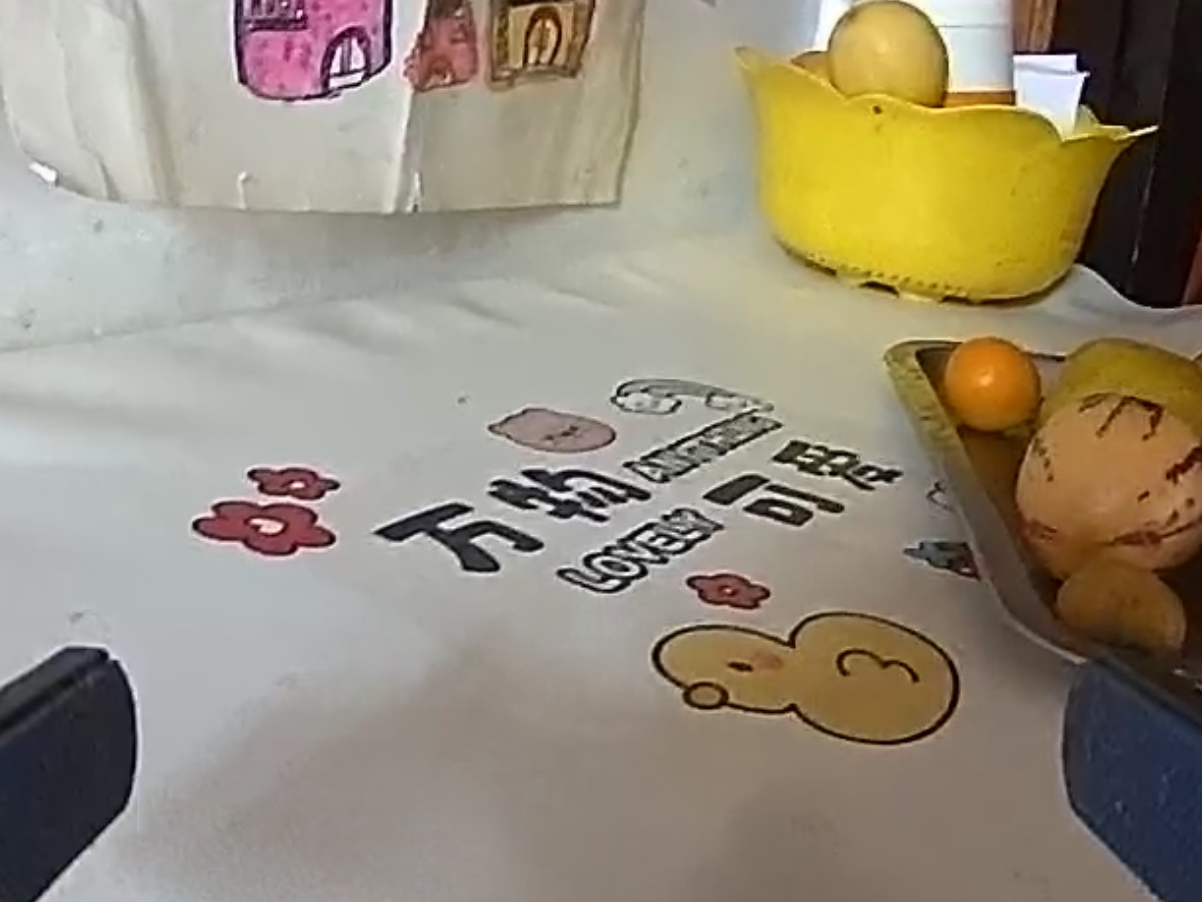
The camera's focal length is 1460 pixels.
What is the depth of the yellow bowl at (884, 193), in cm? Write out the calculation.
Actual span ≈ 16.6 cm
Opposite edges: (759, 151), (1087, 225)
Span in the image = √((1087 − 759)² + (225 − 151)²) = 336 px
Depth = focal length × actual span ÷ span in the image = 1460 × 16.6 ÷ 336 = 72.1 cm
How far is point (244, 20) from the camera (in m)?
0.453
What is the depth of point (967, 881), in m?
0.220
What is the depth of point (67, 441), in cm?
34.3
